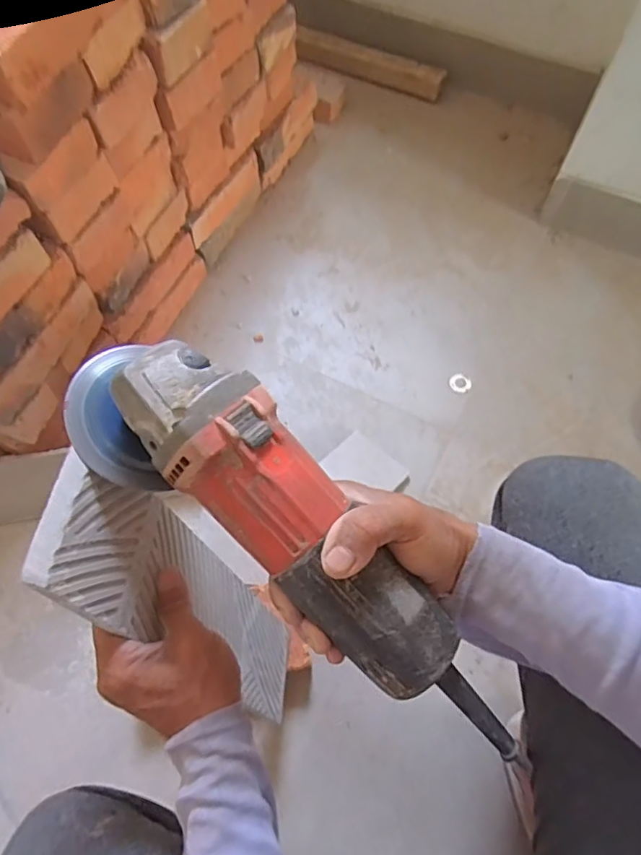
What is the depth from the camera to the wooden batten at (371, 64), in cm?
102.4
